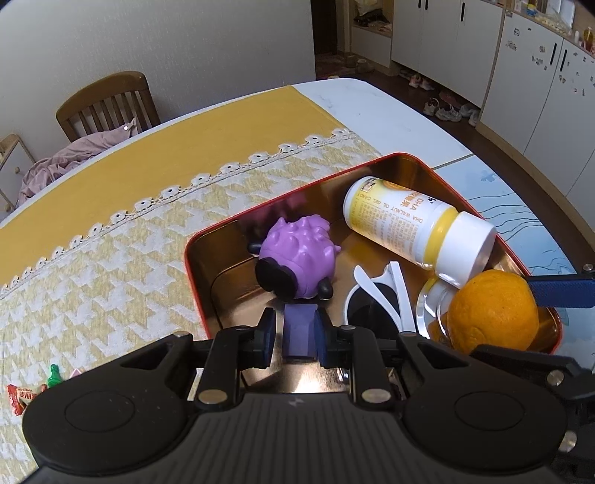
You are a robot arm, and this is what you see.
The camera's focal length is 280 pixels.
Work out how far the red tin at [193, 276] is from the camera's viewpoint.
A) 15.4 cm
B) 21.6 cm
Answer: A
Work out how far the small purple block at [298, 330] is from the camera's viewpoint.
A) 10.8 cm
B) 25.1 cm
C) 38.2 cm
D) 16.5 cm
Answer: D
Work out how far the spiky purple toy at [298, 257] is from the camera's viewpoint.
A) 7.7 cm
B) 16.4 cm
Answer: B
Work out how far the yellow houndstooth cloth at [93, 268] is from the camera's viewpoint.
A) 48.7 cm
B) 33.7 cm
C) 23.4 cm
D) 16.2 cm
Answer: C
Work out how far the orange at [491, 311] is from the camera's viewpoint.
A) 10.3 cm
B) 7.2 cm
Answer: A
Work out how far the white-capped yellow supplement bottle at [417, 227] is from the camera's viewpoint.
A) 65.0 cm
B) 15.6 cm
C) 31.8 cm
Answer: B
